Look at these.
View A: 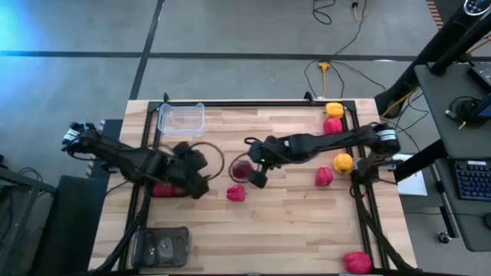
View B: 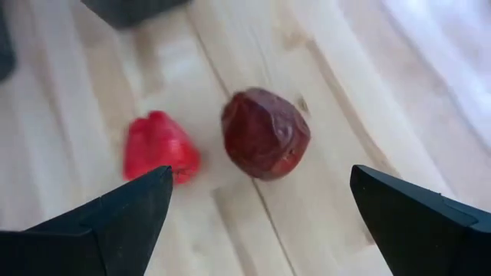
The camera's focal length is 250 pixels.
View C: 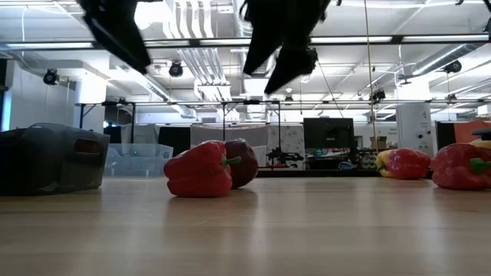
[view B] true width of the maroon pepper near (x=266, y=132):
8.0 cm
